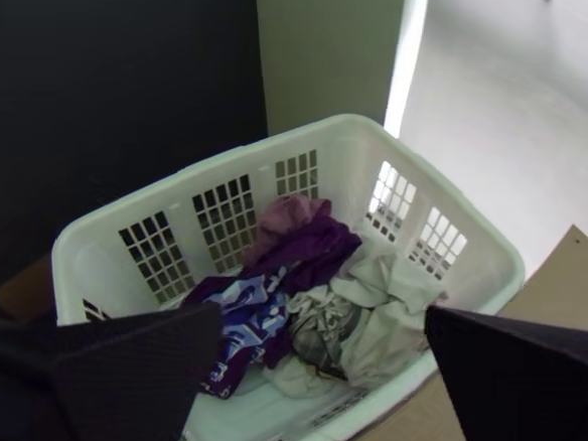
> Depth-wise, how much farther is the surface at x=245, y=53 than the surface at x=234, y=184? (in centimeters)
44.8 cm
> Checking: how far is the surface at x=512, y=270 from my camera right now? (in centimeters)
38.1 cm
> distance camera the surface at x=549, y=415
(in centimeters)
4.4 cm
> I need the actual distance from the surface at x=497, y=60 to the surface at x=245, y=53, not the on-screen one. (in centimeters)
78.1 cm
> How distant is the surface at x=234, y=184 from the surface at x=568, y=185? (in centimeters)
55.0 cm
